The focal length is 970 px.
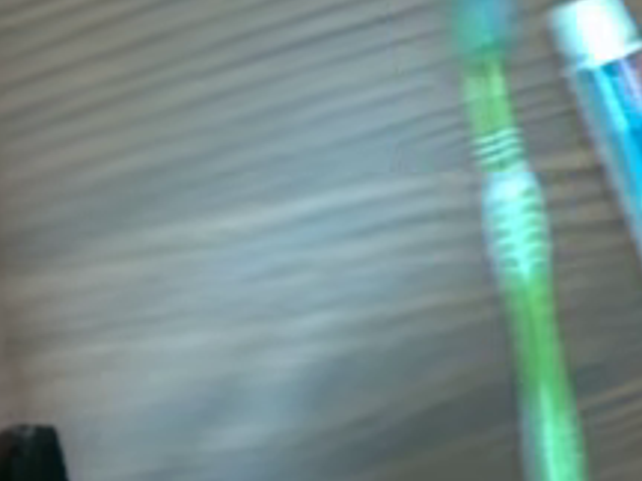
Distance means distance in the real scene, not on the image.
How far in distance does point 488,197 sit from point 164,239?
0.11 meters

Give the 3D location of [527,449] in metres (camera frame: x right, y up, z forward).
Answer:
(0.066, -0.066, 0.312)

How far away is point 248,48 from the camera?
0.33 m

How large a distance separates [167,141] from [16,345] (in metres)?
0.08

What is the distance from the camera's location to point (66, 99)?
32.7 centimetres

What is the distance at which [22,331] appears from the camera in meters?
0.32

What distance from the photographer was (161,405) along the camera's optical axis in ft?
1.04

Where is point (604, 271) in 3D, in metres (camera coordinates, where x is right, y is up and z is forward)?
(0.094, -0.010, 0.315)

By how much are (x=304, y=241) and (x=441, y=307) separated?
49 millimetres

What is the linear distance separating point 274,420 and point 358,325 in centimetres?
4.0

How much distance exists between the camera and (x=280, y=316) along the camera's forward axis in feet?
1.04

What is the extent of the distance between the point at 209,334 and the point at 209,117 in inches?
2.82

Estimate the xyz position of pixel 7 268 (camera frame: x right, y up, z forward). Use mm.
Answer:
(-102, -8, 324)

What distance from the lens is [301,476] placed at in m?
0.31

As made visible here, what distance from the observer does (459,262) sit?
0.32 metres

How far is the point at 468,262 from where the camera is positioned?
12.50 inches

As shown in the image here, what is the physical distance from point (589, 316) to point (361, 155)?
0.09 meters

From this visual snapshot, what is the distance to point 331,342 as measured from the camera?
317 millimetres
